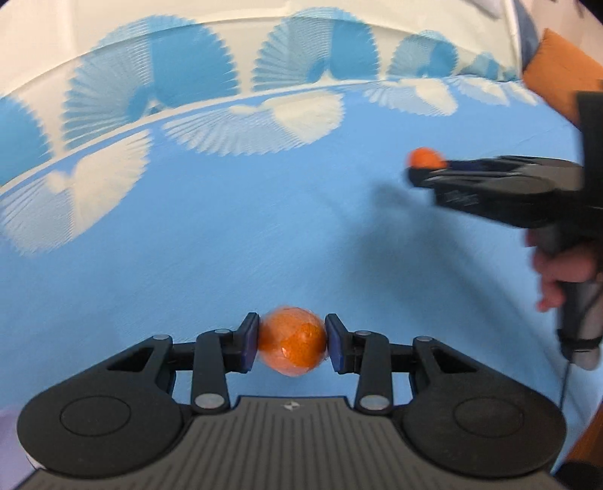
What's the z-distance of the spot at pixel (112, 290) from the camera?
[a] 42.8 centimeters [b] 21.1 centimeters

[b] 21.1 centimeters

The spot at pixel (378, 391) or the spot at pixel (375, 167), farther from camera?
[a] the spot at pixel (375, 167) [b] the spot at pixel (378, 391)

[a] the spot at pixel (375, 167)

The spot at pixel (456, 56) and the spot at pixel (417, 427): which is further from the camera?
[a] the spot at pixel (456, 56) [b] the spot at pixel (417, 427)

[a] the spot at pixel (456, 56)

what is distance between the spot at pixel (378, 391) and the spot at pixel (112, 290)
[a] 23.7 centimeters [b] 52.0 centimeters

[a] 23.7 centimeters

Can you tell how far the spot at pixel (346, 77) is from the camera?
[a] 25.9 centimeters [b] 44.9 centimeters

[b] 44.9 centimeters

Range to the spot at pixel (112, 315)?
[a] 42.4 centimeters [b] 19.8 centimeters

[b] 19.8 centimeters

